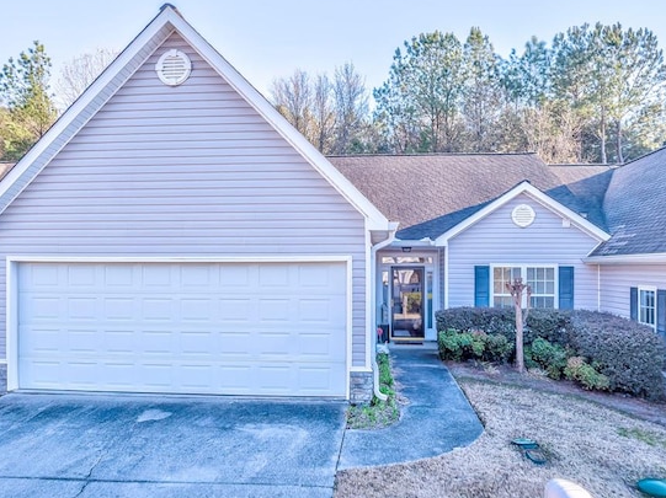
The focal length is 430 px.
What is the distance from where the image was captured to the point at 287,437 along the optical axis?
18.7 feet

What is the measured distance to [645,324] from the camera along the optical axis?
909cm

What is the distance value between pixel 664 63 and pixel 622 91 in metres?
2.48

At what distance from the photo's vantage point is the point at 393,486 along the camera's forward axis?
4402 millimetres

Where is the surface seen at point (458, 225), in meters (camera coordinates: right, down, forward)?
(3.27, -0.60, 11.26)

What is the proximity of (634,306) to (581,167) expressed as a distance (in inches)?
300

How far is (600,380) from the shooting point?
8.18 m

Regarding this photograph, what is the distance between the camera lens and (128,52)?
6.97 meters

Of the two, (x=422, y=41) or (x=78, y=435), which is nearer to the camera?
(x=78, y=435)

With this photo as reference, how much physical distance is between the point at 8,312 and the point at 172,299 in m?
2.85

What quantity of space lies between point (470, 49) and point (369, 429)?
25804 millimetres

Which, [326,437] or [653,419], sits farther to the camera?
[653,419]

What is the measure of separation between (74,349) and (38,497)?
3.64m

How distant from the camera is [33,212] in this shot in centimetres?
743

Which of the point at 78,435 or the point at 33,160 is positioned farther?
the point at 33,160

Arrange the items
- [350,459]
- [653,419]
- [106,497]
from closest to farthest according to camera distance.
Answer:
[106,497]
[350,459]
[653,419]

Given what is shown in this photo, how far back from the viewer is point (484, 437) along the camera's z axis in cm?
568

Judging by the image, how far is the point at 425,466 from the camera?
4.84 m

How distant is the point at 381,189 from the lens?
45.8 feet

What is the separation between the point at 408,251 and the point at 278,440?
308 inches

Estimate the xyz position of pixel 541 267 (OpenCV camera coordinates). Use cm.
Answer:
(541, 49, 1121)

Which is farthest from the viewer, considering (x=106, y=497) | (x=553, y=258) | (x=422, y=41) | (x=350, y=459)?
(x=422, y=41)

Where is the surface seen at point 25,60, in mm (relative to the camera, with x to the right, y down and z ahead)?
(-16662, -10177, 23724)
